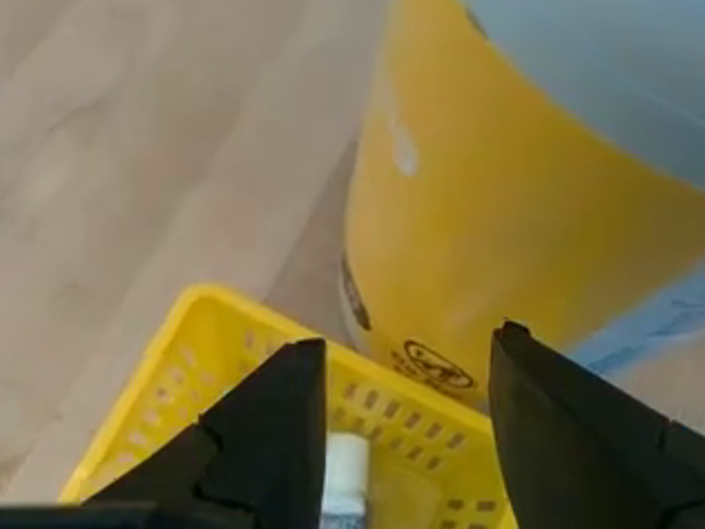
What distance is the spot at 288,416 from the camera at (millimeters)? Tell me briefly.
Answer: It's 77 millimeters away.
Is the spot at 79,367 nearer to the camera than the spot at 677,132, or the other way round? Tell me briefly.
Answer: The spot at 677,132 is nearer.
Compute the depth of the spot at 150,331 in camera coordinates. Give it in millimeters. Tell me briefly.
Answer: I'd say 266 millimeters.
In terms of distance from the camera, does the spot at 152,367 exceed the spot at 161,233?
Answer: no
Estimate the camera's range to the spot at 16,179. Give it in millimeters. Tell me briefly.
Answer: Depth: 282 millimeters.
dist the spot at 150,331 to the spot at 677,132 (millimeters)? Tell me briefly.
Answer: Roughly 216 millimeters.
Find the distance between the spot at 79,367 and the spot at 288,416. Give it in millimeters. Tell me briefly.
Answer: It comes to 204 millimeters.
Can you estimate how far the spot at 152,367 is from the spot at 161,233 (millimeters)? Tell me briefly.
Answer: Around 89 millimeters.
